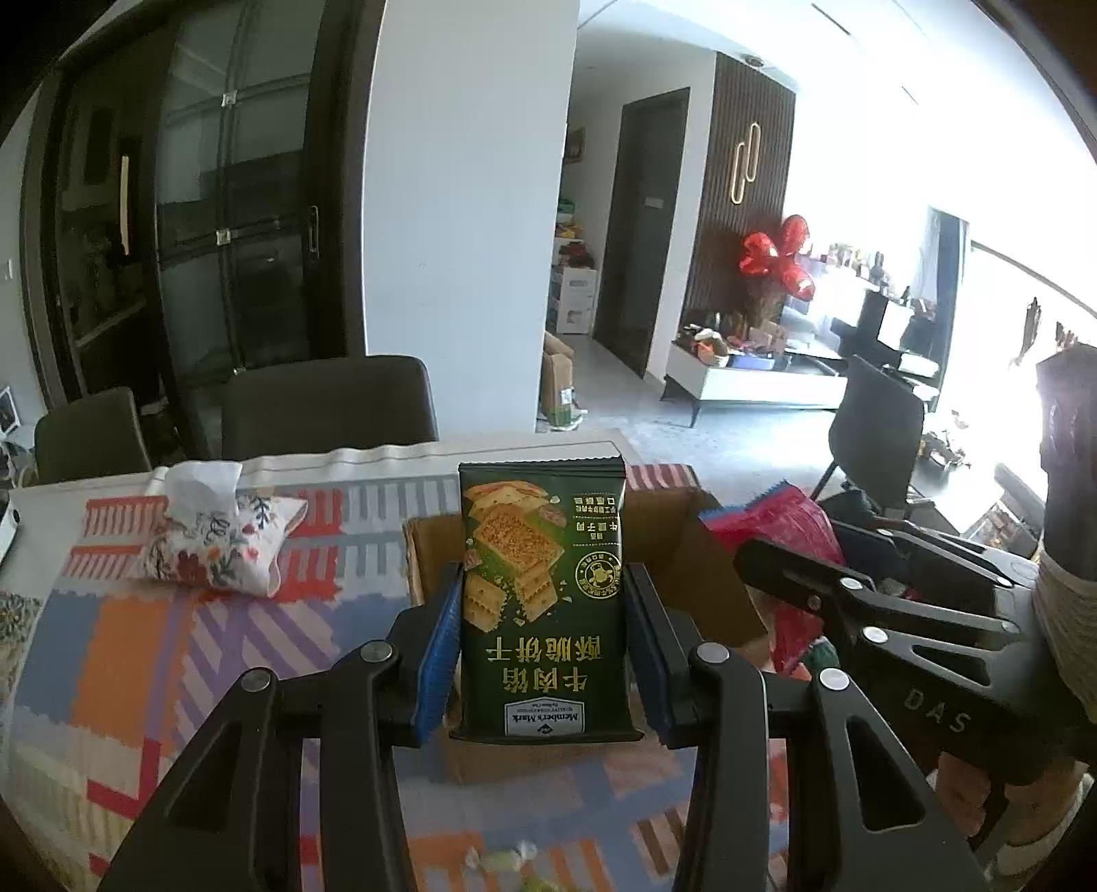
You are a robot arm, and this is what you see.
Prompt: I'd like to know which is nearer the camera: the dark green cracker packet seen at (542, 630) or the floral tissue pouch seen at (226, 552).
Response: The dark green cracker packet.

Prompt: I'm about to grab the dark green cracker packet seen at (542, 630). How wide is it? No need to be exact.
Response: 4 cm.

Prompt: Camera-to-red packet seen at (782, 515) range? No need to be exact.
Response: 14 cm.

